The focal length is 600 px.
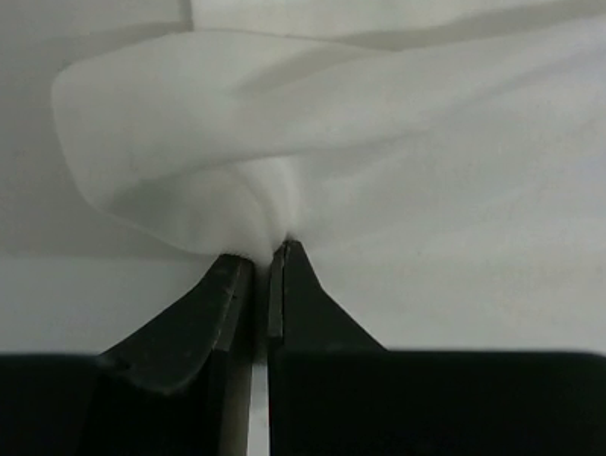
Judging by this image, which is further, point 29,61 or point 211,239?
point 211,239

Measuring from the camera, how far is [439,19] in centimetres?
12.3

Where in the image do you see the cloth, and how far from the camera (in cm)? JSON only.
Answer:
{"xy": [193, 158], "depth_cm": 13.4}

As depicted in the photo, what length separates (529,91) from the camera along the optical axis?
0.132 metres

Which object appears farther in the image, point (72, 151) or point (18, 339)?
point (18, 339)

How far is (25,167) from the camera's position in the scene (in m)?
0.131

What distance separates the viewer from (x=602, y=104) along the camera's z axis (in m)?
0.136

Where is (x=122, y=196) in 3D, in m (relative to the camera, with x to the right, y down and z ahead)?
(-0.042, -0.007, 0.138)

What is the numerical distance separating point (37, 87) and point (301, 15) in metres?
0.058

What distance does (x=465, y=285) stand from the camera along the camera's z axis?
164mm

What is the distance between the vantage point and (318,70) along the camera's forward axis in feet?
0.416

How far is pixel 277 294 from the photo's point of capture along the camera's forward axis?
109mm

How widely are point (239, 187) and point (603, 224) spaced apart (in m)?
0.094

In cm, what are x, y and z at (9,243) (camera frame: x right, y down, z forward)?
(-7.1, 0.4, 14.2)

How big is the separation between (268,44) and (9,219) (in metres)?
0.074

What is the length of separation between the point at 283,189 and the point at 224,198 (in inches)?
0.56

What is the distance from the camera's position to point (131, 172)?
0.135 meters
